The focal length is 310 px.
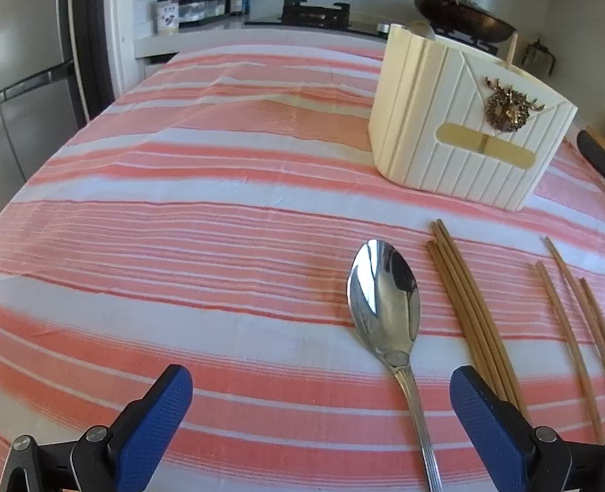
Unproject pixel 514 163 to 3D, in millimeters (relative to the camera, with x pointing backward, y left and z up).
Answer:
(-210, -176, 75)

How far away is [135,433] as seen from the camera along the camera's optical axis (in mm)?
64

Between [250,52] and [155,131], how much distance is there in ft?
1.170

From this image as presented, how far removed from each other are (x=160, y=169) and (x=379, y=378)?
0.749ft

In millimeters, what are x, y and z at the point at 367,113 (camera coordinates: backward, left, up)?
(-350, -77, 164)

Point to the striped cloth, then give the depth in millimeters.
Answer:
(172, 249), 181 millimeters

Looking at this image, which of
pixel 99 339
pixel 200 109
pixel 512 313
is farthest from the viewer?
pixel 200 109

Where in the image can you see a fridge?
[16, 73]

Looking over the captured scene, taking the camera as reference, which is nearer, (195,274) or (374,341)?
(374,341)

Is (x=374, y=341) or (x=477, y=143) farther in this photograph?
(x=477, y=143)

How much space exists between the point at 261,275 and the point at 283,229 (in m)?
0.039

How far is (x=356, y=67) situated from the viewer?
19.68 inches

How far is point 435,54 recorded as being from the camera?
0.543 ft

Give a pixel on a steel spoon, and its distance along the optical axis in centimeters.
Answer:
[387,299], 14.7 centimeters

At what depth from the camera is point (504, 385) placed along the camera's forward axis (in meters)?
0.130

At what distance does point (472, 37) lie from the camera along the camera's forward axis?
2.113 feet

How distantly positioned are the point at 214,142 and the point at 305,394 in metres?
0.232

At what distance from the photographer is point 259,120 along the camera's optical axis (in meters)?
0.306

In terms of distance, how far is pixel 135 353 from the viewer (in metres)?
0.133

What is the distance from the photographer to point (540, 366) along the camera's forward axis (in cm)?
13.8

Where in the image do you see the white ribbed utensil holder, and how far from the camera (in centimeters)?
(466, 113), 19.0 centimeters
